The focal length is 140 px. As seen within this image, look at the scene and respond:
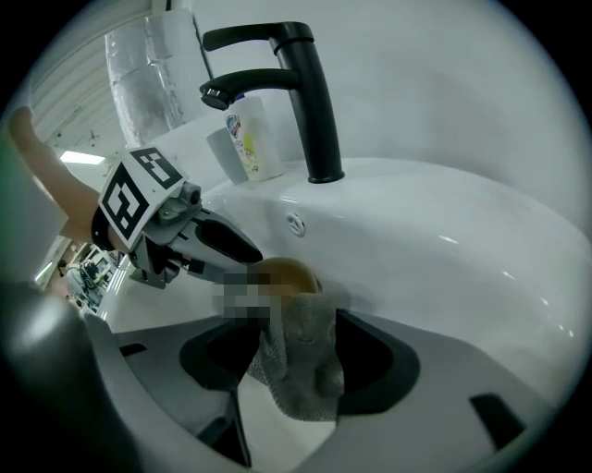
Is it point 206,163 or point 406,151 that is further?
point 206,163

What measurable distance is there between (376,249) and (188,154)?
20.72 inches

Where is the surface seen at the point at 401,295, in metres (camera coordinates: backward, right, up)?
(-0.090, 0.083, -0.046)

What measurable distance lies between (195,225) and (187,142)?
1.294ft

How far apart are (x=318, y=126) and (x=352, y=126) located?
0.09 metres

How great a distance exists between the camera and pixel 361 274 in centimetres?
11.5

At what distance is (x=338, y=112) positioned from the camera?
0.17 meters

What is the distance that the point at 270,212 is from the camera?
18.6cm

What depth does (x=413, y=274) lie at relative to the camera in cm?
7.7

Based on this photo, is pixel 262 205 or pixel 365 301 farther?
pixel 262 205

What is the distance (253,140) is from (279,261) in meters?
0.19

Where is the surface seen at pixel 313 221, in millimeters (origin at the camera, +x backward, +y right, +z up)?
(-134, 16, 15)

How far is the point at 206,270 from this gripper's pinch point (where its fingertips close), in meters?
0.08

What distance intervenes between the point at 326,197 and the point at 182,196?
15.8 centimetres

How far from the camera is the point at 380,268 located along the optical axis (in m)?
0.10

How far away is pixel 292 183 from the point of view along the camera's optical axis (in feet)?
0.60

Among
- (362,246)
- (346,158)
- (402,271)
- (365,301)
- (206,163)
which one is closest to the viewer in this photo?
(402,271)

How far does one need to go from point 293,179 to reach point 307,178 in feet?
0.08

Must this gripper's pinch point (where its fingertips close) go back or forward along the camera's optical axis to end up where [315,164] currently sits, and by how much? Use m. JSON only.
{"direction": "forward", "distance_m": 0.037}

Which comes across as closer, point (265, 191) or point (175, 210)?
point (175, 210)

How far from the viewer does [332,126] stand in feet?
0.39

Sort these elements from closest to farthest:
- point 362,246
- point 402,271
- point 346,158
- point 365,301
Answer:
point 402,271, point 362,246, point 365,301, point 346,158

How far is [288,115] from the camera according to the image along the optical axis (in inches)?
9.16

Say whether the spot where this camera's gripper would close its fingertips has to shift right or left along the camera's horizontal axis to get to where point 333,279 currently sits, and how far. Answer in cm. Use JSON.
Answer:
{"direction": "right", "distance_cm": 4.8}

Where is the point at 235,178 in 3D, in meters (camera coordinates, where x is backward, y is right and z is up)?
(-0.292, -0.139, 0.134)

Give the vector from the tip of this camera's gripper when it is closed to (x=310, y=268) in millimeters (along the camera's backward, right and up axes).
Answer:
(-63, 25, 14)

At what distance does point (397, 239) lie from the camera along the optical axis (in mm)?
80
